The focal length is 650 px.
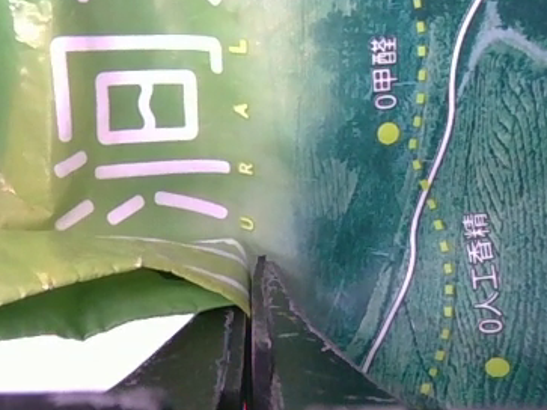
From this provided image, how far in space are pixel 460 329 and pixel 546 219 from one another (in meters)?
0.031

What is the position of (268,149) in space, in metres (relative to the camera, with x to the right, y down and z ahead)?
(-0.001, -0.013, 0.150)

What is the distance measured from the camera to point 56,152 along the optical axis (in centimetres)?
14.8

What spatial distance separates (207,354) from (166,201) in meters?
0.063

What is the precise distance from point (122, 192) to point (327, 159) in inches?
1.86

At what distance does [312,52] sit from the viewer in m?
0.151

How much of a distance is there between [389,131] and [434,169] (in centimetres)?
1.3

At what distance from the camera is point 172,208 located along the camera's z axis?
0.489ft

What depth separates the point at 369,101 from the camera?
0.149m

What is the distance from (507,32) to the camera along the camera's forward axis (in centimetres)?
14.7

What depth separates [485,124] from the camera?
0.147 meters

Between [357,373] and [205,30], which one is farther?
[205,30]

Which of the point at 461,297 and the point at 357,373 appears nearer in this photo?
the point at 357,373

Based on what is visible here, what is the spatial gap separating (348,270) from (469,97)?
0.156 feet

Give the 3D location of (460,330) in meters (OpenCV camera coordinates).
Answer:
(0.041, 0.027, 0.143)

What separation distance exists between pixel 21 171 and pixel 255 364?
0.084 m

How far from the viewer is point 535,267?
0.475 ft

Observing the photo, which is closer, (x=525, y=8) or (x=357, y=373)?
(x=357, y=373)

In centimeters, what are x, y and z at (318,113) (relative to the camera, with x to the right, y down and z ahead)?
(1.0, -2.1, 15.0)

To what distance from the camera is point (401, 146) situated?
5.80 inches

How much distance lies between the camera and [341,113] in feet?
0.489
